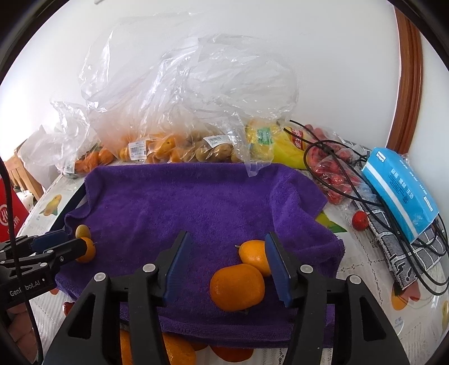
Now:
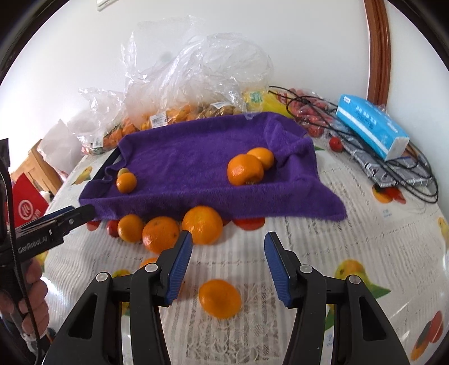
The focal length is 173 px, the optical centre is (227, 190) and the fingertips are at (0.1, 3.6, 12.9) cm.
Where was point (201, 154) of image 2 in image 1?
[180, 222]
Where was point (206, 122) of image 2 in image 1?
[192, 169]
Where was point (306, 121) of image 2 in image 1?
[327, 182]
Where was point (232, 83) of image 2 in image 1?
[234, 122]
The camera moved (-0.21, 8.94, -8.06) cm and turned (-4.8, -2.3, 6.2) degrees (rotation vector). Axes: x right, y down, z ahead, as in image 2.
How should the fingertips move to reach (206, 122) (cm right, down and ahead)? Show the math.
Match in image 1: (192, 169)
Lens distortion: too large to triangulate
Depth by eye ≈ 32.5 cm
Right of the camera ≈ -4.3 cm
Down from the camera ≈ -13.6 cm
From the fingertips = (right, down, depth) - fingertips = (-4.3, -13.6, 32.5) - (0.1, 3.6, 12.9) = (-4.4, -17.2, 19.6) cm
Between the fingers? no
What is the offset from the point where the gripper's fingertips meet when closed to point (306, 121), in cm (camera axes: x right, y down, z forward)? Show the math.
Match in image 1: (327, 182)
Lens distortion: too large to triangulate
Depth by eye ≈ 27.1 cm
Right of the camera ≈ 14.2 cm
Down from the camera ≈ -12.5 cm
From the fingertips = (right, down, depth) - fingertips = (14.2, -12.5, 27.1) - (0.1, 3.6, 12.9) = (14.1, -16.1, 14.2) cm
Between the fingers? no
